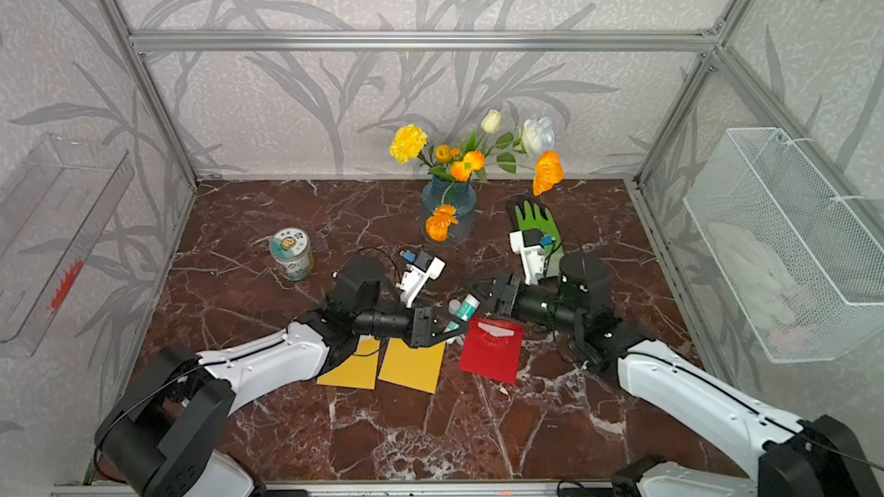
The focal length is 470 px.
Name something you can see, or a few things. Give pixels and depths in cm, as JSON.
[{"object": "artificial flower bouquet", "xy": [535, 147], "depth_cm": 83.2}, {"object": "white cloth in basket", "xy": [755, 272], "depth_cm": 78.3}, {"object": "blue textured glass vase", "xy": [460, 195], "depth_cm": 101.4}]
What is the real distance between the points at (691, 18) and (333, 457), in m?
1.081
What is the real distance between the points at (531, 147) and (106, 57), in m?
0.830
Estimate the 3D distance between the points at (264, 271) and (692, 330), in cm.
92.2
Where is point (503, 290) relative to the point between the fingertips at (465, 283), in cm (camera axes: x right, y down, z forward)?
4.5, -0.1, -8.5
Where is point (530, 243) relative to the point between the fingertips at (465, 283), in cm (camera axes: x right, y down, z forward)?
9.8, -7.0, -4.1
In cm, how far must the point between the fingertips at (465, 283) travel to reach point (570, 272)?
19.9
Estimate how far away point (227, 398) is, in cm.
44.9
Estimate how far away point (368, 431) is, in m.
0.836
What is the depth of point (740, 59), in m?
0.927
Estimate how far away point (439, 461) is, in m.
0.807
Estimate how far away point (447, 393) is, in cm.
88.3
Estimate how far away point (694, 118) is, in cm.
108.1
